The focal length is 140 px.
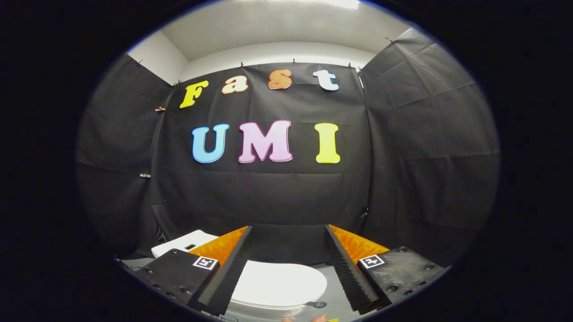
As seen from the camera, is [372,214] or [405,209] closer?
[405,209]

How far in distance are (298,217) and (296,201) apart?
13.6 centimetres

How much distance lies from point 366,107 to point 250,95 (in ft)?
3.028

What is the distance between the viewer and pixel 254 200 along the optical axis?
91.3 cm

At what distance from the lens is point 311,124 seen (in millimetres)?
949

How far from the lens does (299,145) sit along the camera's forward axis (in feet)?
3.078

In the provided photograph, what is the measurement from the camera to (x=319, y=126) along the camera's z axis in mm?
947

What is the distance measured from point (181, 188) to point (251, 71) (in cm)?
129.5

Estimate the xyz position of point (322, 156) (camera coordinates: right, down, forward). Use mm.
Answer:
(212, -50, 931)

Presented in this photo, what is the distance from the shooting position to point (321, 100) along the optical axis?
0.968 meters

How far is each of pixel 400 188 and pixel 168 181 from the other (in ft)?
5.781

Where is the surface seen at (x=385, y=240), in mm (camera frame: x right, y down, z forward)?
(662, 626, 689)

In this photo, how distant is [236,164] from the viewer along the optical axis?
0.932 m

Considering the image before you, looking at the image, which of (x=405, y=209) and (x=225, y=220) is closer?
(x=405, y=209)

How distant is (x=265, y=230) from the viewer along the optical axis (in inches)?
35.06

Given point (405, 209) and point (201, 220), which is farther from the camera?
point (201, 220)

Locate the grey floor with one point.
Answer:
[333, 299]

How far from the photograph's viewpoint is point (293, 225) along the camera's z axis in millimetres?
897
